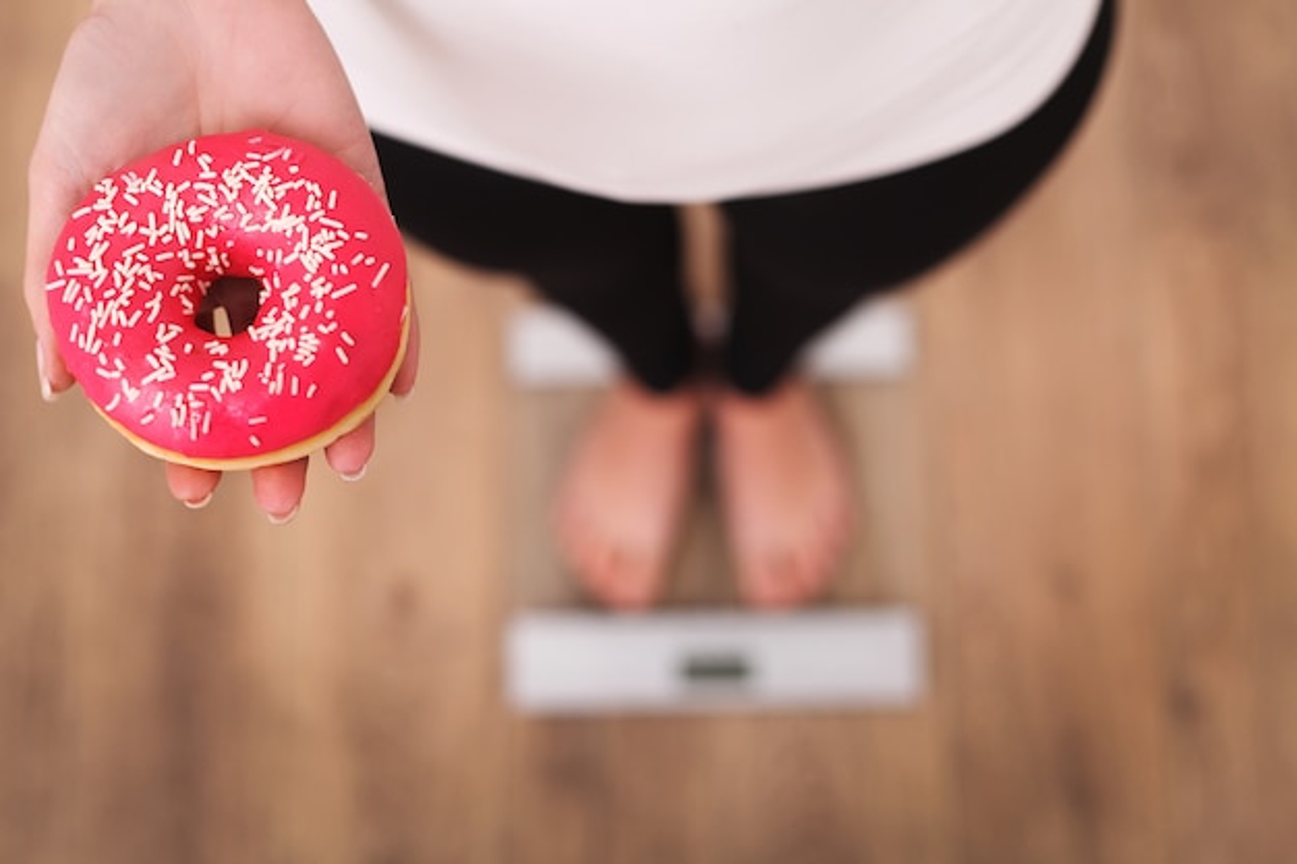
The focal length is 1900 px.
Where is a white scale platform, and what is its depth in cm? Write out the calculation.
Pixel: (713, 637)
Endpoints: (597, 338), (726, 707)
Size in the image = √((726 - 597)² + (707 - 338)²) = 391 px
True size ≈ 28.0 cm
Depth = focal length · true size / size in the image = 1900 · 28.0 / 391 = 136.1 cm
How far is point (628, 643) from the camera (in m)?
1.369
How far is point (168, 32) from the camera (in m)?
0.891
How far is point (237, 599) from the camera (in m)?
1.389
